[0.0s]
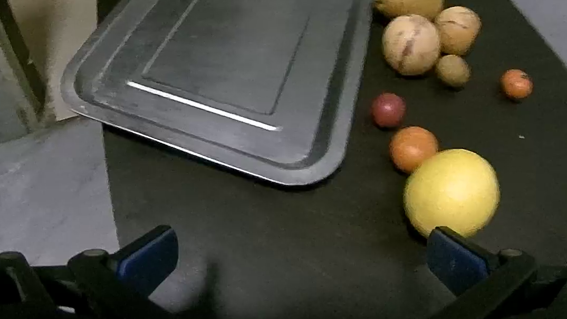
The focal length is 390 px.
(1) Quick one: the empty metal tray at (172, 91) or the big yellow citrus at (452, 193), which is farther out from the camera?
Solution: Probably the empty metal tray.
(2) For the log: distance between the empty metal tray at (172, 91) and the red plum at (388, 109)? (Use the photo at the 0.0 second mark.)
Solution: 15.4cm or so.
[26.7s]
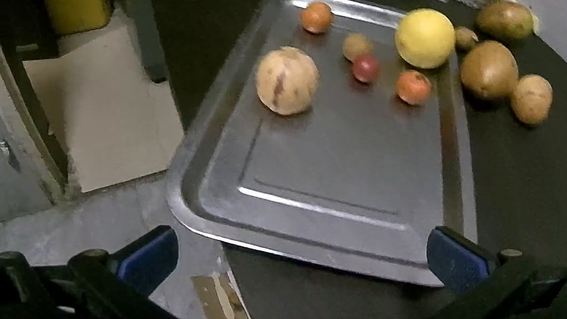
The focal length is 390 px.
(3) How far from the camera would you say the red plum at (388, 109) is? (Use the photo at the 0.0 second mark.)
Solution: 27.0cm or so.
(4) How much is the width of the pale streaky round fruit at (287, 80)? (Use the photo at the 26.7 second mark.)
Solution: Best guess: 4.7cm.
